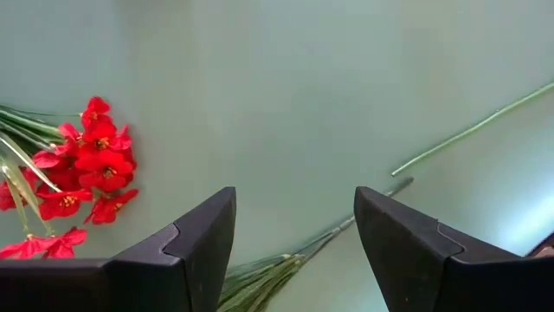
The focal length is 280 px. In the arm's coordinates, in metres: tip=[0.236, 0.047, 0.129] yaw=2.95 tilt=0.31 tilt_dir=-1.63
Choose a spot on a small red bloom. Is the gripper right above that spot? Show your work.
Small red bloom: at (108, 204)
Going straight down, the gripper lands at: (293, 165)
Error right in the picture ≈ -0.149 m
Error up in the picture ≈ -0.030 m
Picture right, in the arm's axes = (cos(yaw), sin(yaw)) = (cos(2.95), sin(2.95)) = (-0.982, 0.190)
Picture up, in the arm's axes = (-sin(yaw), cos(yaw)) = (-0.190, -0.982)
Move = error right * picture right + error up * picture up = -0.149 * (-0.982, 0.190) + (-0.030) * (-0.190, -0.982) = (0.152, 0.001) m
Target = tip + move = (0.236, 0.047) + (0.152, 0.001) = (0.388, 0.048) m
Distance to move = sqrt(0.152^2 + 0.001^2) = 0.152 m
Lined up (within 0.02 m)? 0.152 >= 0.02, so no
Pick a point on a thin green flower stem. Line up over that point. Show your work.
Thin green flower stem: at (545, 89)
Going straight down, the gripper lands at: (293, 165)
Error right in the picture ≈ 0.217 m
Error up in the picture ≈ 0.067 m
Picture right, in the arm's axes = (cos(yaw), sin(yaw)) = (cos(2.95), sin(2.95)) = (-0.982, 0.190)
Picture up, in the arm's axes = (-sin(yaw), cos(yaw)) = (-0.190, -0.982)
Move = error right * picture right + error up * picture up = 0.217 * (-0.982, 0.190) + 0.067 * (-0.190, -0.982) = (-0.226, -0.025) m
Target = tip + move = (0.236, 0.047) + (-0.226, -0.025) = (0.010, 0.022) m
Distance to move = sqrt((-0.226)^2 + (-0.025)^2) = 0.227 m
Lined up before the move (within 0.02 m)? 0.227 >= 0.02, so no
